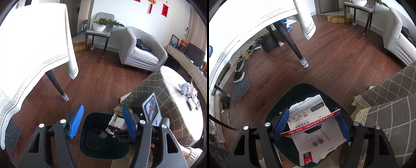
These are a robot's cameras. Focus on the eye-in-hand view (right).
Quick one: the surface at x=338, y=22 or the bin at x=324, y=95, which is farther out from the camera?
the surface at x=338, y=22
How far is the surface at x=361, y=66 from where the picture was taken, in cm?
That's 57.7 centimetres.
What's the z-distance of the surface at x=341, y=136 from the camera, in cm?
Around 9.9 centimetres.
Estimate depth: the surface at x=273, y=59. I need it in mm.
781 millimetres.
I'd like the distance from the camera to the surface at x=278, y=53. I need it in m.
It's 0.814 metres away.
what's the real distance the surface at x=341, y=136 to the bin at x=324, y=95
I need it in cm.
Roughly 13.5 centimetres in a straight line.
